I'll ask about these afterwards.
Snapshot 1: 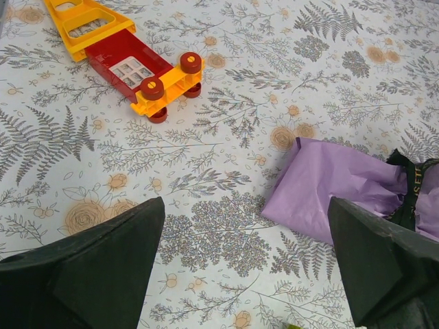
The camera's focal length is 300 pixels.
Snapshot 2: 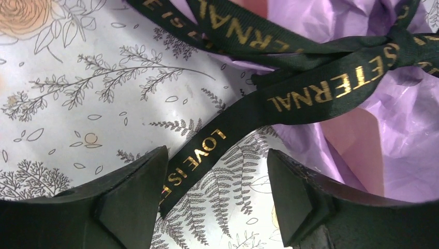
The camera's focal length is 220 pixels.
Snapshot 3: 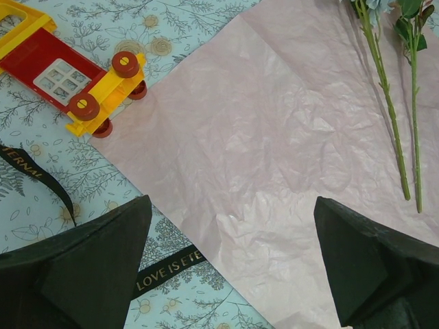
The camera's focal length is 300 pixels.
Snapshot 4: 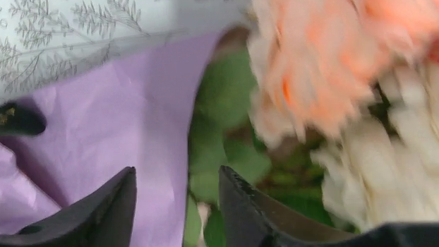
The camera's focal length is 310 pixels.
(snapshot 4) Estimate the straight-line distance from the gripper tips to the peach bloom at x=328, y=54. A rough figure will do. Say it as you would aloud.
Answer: eighty-three millimetres
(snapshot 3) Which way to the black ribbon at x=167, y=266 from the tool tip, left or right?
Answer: left
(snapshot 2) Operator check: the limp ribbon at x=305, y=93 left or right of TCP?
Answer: right
